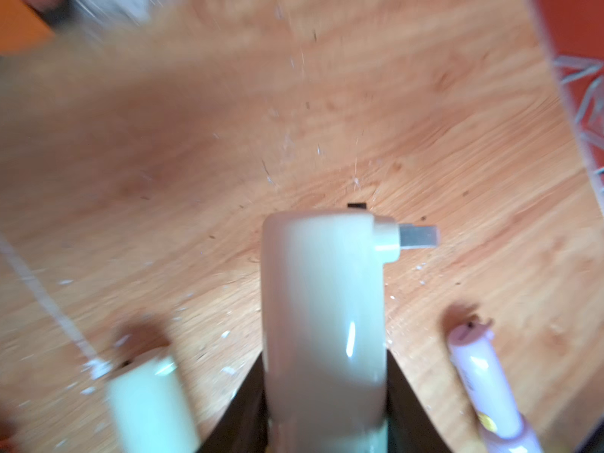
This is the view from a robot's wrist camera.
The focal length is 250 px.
- the spot at 547,168 depth value: 28.2cm.
- farther object (the spot at 165,34 | the spot at 387,117): The spot at 387,117.
- the spot at 365,324 distance from lens: 6.5cm.
- the spot at 520,251 depth value: 26.9cm.
- farther-by the spot at 450,297 vs the spot at 236,338: 4.0cm.
